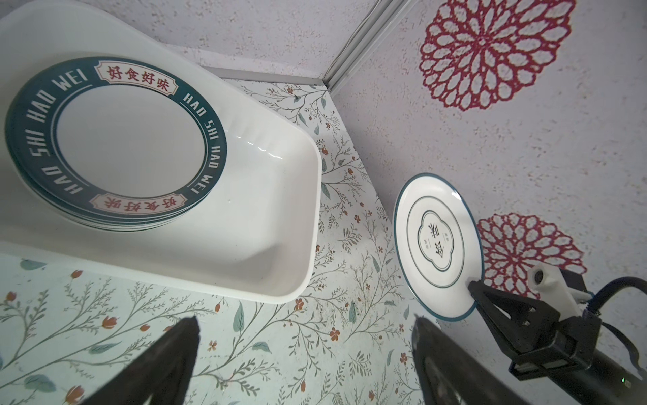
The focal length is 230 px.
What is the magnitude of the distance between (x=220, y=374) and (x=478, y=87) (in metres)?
0.575

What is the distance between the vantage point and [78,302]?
0.218m

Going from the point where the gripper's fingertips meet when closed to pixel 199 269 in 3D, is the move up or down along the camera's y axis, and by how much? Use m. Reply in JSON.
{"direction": "down", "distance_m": 0.027}

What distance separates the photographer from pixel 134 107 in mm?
254

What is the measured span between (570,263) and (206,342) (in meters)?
0.565

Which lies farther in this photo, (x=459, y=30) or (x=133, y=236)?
(x=459, y=30)

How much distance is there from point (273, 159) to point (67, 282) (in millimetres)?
277

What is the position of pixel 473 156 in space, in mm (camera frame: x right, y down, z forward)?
(323, -80, 439)

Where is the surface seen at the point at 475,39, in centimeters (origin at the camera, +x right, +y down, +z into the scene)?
(29.6, -26.5, 39.6)

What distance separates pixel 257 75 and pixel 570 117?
521 mm

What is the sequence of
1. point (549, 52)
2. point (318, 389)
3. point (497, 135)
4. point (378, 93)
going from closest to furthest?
point (318, 389) < point (549, 52) < point (497, 135) < point (378, 93)

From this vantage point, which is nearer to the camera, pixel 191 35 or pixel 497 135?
pixel 191 35

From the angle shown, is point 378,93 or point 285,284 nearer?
point 285,284

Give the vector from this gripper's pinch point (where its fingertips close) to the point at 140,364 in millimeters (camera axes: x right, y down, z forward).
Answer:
(-45, -10, -35)

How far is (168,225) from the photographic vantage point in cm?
26.9

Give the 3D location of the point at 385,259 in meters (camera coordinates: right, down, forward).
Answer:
(0.153, 0.110, 0.448)

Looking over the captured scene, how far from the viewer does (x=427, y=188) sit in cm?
30.3

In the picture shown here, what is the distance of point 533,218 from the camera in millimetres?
396

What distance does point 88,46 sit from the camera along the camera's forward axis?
0.244m

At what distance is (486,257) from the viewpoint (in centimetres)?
46.1

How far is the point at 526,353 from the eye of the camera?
0.814 feet

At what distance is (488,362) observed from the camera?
6.5 cm

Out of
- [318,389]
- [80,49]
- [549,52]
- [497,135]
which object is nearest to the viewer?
[80,49]

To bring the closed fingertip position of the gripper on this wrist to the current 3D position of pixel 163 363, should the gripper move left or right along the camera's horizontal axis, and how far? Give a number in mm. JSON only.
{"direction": "left", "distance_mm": 41}

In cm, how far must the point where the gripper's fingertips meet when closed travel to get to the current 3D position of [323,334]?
27.4

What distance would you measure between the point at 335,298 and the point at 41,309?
1.084ft

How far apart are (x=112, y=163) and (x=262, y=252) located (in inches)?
7.57
